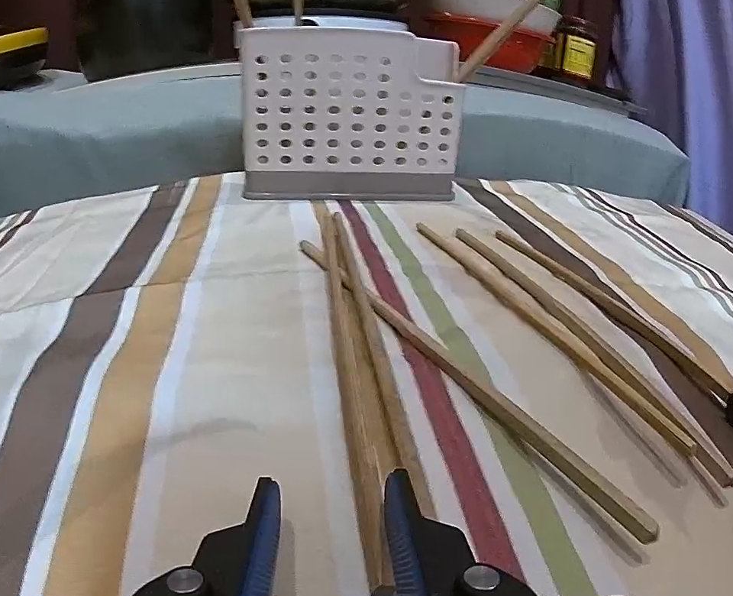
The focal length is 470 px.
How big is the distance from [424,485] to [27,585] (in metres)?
0.125

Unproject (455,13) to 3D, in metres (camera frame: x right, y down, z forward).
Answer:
(0.139, -0.434, 0.606)

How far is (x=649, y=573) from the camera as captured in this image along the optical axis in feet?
0.348

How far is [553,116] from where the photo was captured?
56.2cm

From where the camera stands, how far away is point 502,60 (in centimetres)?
63.9

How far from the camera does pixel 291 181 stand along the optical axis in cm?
38.1

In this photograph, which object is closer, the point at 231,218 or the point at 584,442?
the point at 584,442

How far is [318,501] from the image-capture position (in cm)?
12.8

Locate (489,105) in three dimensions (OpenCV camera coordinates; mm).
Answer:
(157, -250, 551)

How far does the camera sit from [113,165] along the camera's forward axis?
467 millimetres

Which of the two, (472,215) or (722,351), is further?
(472,215)

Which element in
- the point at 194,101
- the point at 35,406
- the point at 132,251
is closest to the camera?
the point at 35,406

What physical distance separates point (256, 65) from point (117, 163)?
24.0cm

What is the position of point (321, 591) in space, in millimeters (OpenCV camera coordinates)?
(-11, 74, 102)

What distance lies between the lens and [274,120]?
355 mm

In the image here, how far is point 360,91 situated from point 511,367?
0.260 metres

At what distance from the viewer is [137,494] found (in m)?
0.122

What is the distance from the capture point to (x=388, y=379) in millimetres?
180

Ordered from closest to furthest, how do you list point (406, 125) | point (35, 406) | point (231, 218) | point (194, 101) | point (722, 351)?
point (35, 406) < point (722, 351) < point (231, 218) < point (406, 125) < point (194, 101)

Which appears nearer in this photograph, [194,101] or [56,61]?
[194,101]

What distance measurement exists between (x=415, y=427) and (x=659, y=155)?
2.231ft

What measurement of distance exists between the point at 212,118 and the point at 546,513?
0.497 metres

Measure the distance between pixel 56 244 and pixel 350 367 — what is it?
0.867ft
